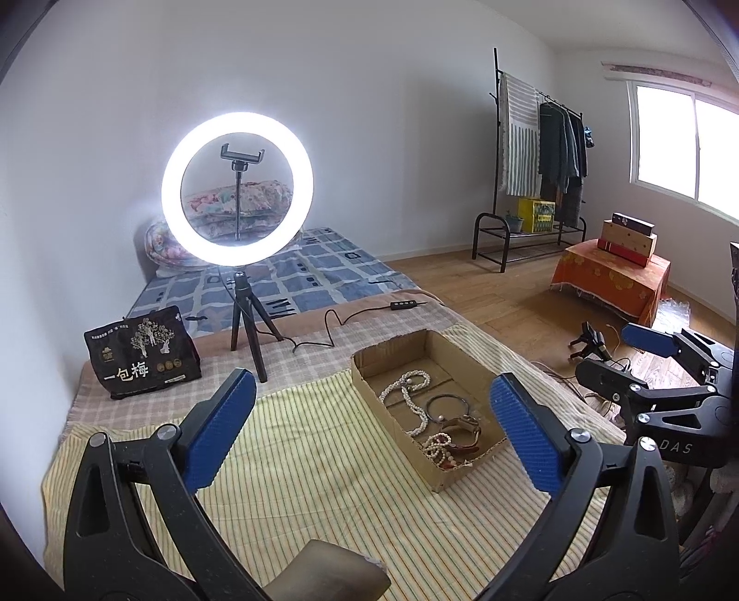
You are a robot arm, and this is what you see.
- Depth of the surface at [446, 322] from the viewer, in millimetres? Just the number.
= 666
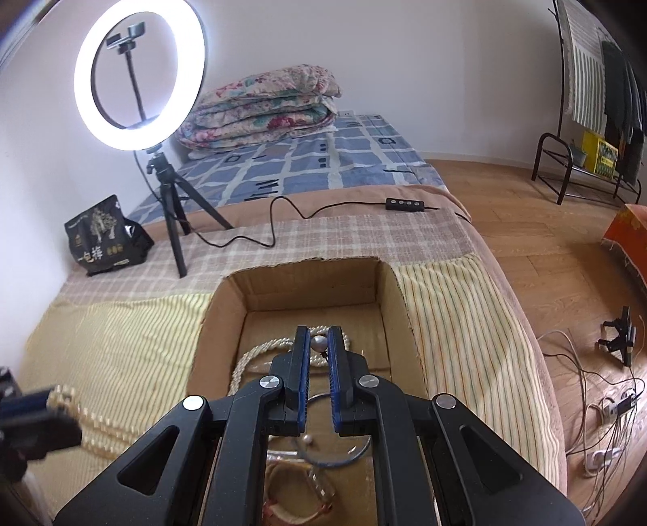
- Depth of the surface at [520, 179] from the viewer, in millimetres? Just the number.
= 1146
